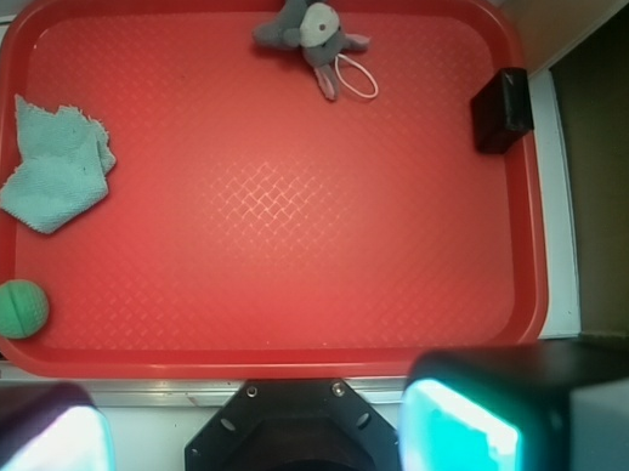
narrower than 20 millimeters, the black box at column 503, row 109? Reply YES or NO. NO
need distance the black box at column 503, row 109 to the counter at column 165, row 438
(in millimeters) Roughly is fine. My estimate is 331 millimeters.
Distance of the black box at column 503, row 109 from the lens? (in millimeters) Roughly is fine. Depth: 265 millimeters.
